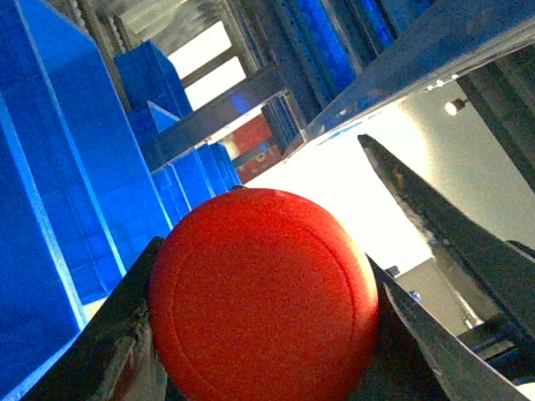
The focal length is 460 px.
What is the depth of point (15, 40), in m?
0.55
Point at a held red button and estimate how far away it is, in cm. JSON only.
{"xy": [261, 320], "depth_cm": 7.1}
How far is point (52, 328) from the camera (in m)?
0.37
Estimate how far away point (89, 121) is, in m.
0.84
